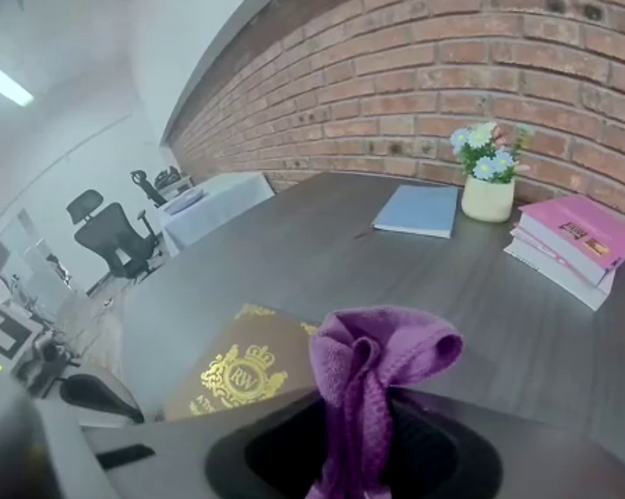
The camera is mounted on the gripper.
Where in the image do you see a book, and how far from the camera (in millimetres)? (237, 372), 178 millimeters
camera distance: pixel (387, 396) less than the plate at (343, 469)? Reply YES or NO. I don't see any plate in this image.
